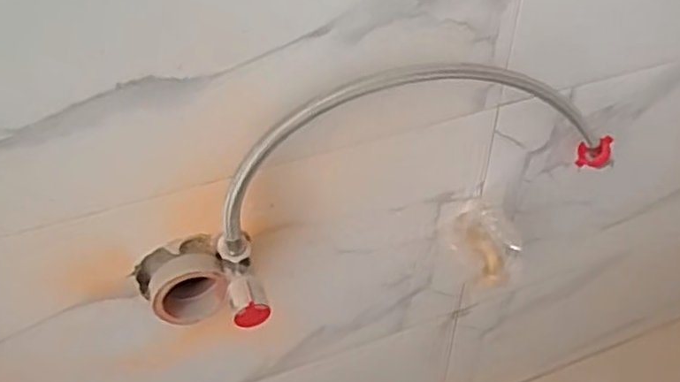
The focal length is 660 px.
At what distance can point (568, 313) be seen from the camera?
2.962 ft

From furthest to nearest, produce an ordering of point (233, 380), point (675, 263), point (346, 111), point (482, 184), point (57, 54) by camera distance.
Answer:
point (675, 263), point (233, 380), point (482, 184), point (346, 111), point (57, 54)

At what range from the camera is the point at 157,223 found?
513 millimetres

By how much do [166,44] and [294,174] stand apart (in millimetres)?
158

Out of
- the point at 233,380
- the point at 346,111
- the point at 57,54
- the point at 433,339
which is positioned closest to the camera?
the point at 57,54

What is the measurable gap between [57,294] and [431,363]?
1.586ft

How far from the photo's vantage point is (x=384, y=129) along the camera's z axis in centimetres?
53.2

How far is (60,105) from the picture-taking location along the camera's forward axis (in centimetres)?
40.5

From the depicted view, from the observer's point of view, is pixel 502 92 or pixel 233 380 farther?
pixel 233 380

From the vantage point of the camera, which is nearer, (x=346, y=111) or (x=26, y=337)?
(x=346, y=111)

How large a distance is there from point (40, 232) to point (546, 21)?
41.6 centimetres

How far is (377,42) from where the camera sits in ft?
1.530

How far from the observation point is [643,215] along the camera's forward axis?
817 millimetres

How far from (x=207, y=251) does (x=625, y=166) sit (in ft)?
1.473

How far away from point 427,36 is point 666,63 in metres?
0.291

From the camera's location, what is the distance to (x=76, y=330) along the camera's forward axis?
1.887 feet

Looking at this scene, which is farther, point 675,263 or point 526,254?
point 675,263

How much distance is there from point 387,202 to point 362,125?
11.8 centimetres

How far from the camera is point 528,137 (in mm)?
608

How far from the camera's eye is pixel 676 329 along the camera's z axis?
1076 mm

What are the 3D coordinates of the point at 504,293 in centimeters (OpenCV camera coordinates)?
(19.8, 12.3, 79.4)

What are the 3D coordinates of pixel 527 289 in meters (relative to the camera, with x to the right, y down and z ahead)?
(0.230, 0.121, 0.807)

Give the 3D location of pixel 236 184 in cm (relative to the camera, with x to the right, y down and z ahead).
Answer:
(-7.1, -0.5, 45.6)
